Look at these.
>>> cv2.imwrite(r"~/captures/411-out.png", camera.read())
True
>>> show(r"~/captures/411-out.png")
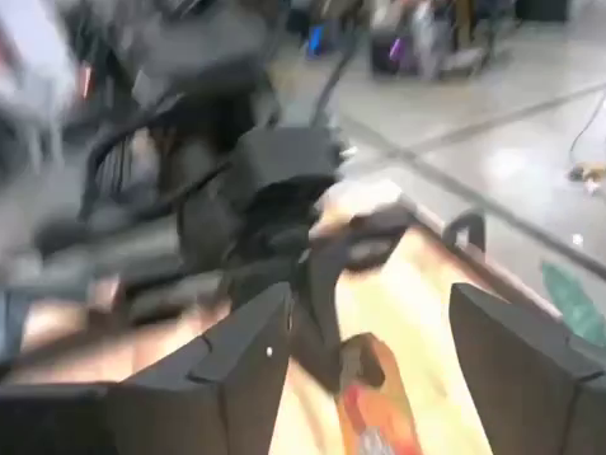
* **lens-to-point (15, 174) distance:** 348.9 cm
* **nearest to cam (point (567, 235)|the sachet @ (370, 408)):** The sachet @ (370, 408)
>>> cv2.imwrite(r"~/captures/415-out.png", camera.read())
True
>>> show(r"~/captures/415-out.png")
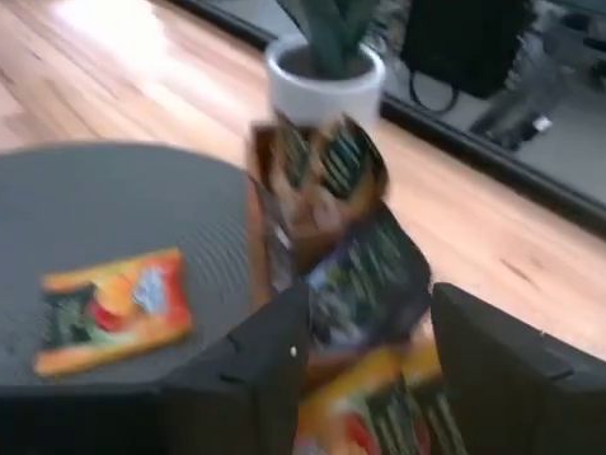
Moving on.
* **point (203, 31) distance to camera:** 54.0 cm
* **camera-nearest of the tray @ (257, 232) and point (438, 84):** The tray @ (257, 232)
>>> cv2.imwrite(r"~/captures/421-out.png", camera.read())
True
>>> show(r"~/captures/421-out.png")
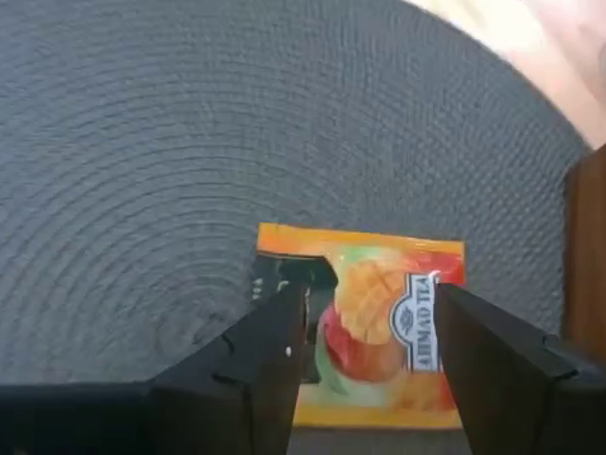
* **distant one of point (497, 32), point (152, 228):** Point (497, 32)
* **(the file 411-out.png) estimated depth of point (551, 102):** 335.0 cm
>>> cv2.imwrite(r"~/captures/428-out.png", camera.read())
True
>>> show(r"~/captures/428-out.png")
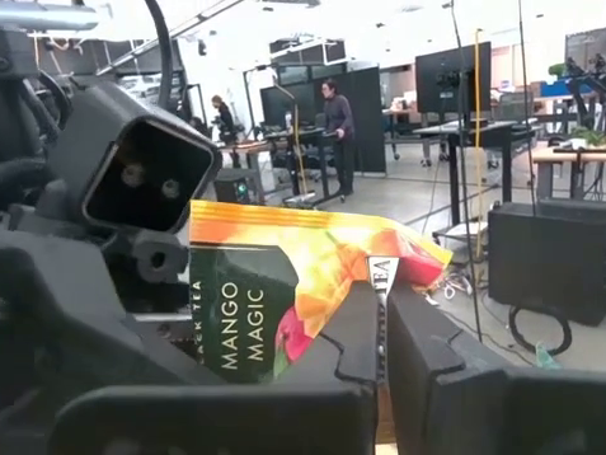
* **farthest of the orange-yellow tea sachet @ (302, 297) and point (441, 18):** Point (441, 18)
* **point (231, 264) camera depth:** 11.1 cm
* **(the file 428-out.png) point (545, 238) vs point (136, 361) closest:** Point (136, 361)
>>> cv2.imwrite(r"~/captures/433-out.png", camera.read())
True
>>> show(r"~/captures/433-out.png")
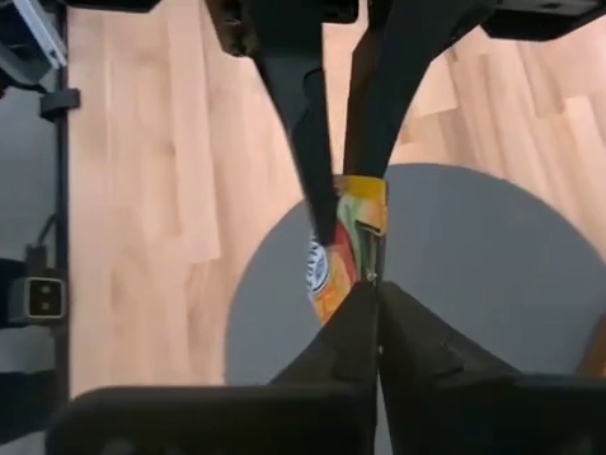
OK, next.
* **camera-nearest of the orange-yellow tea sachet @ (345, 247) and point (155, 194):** The orange-yellow tea sachet @ (345, 247)
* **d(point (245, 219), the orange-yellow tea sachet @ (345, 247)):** 32.9 cm
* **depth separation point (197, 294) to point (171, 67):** 7.6 cm
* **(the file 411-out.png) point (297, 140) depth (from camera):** 22.6 cm
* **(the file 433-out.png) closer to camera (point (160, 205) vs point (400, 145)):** Point (400, 145)
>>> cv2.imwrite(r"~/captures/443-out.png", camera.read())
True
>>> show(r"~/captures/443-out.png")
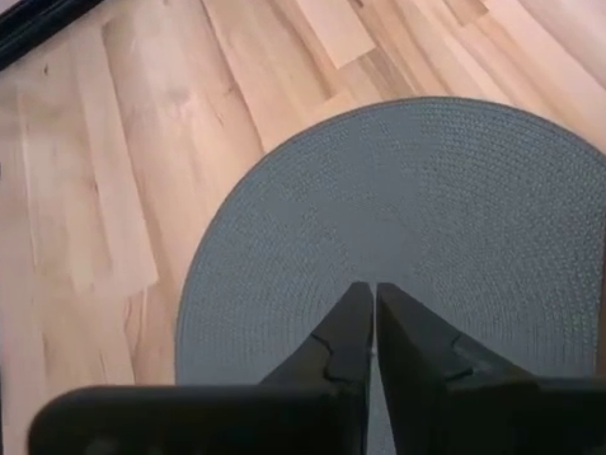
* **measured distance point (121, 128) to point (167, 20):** 14.4 cm
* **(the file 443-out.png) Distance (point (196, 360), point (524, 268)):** 26.0 cm
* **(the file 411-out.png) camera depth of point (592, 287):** 157.4 cm
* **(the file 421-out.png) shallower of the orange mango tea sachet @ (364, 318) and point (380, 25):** The orange mango tea sachet @ (364, 318)
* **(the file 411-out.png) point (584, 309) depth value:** 29.7 cm
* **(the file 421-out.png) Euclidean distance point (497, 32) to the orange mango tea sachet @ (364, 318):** 17.5 cm
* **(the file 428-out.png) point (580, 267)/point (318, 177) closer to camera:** Point (580, 267)
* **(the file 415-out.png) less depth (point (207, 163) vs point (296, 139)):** Point (296, 139)
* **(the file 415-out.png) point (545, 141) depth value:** 192.1 cm
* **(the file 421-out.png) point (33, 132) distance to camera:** 16.2 cm
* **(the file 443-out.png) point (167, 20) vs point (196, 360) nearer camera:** Point (196, 360)
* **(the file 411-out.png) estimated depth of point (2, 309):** 68.0 cm
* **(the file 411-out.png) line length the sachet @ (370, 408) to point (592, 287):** 180.3 cm
